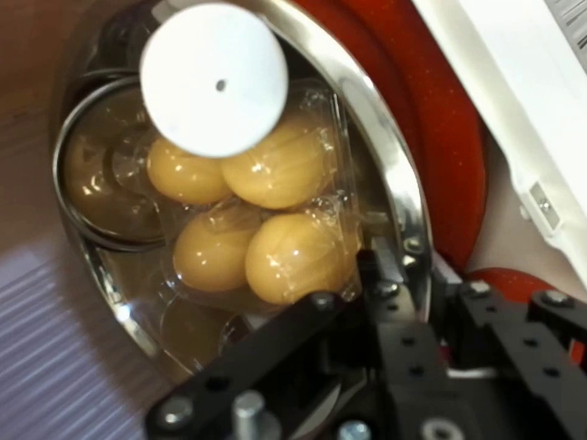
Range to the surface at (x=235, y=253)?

0.192 m

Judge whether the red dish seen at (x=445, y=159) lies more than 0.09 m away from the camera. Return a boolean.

True

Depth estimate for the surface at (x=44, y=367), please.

0.312 m

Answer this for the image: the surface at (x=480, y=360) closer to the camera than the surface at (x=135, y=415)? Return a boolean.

True

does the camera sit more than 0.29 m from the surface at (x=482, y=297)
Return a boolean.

False

